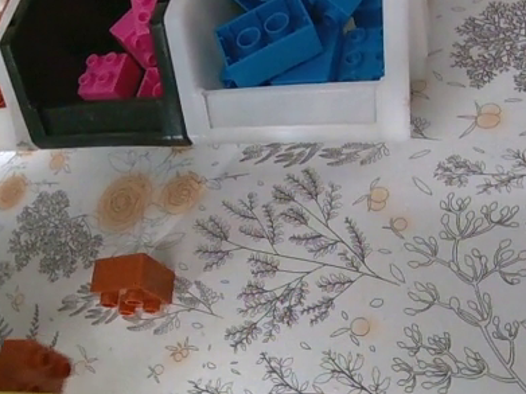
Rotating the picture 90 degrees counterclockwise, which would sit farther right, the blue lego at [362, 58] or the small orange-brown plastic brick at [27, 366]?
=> the small orange-brown plastic brick
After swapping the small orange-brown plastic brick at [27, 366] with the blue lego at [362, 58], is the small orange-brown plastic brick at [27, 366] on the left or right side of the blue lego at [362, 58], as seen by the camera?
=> right
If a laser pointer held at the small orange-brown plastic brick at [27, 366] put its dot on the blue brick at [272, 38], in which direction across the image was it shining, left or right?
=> right
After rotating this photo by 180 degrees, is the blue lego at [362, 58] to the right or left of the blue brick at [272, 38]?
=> left
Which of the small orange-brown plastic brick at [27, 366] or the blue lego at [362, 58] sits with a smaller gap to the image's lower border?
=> the small orange-brown plastic brick
